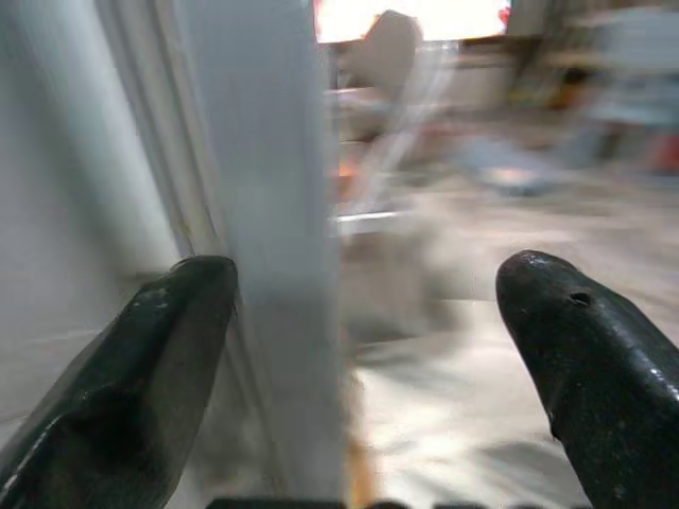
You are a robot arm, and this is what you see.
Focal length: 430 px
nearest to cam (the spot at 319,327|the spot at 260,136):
The spot at 260,136
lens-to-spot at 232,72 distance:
0.087 metres
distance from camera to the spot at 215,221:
0.103 metres
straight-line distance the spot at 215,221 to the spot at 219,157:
0.016 metres
